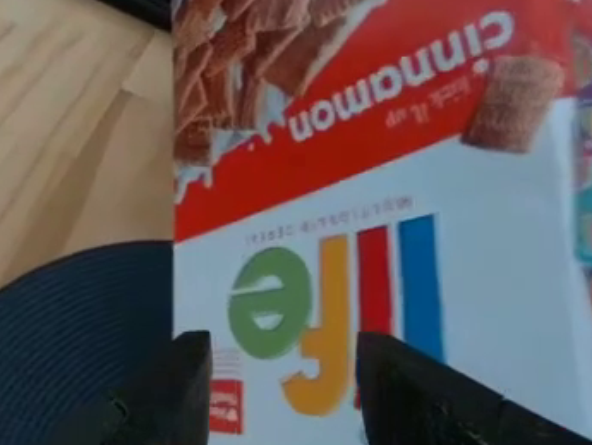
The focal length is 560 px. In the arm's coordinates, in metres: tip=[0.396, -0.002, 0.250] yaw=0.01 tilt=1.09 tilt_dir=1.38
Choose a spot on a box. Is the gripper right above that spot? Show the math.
Box: pixel (374, 205)
Going straight down, the gripper lands: below the picture
Error right in the picture ≈ 0.056 m
Error up in the picture ≈ 0.098 m
Picture right, in the arm's axes = (cos(yaw), sin(yaw)) = (cos(0.01), sin(0.01)) = (1.000, 0.010)
Picture up, in the arm's axes = (-sin(yaw), cos(yaw)) = (-0.010, 1.000)
Move = error right × picture right + error up × picture up = 0.056 × (1.000, 0.010) + 0.098 × (-0.010, 1.000) = (0.055, 0.099) m
New position = tip + move = (0.396, -0.002) + (0.055, 0.099) = (0.451, 0.097) m
Distance to move = √(0.055² + 0.099²) = 0.113 m
Lined up (within 0.02 m)? 0.113 ≥ 0.02, so no
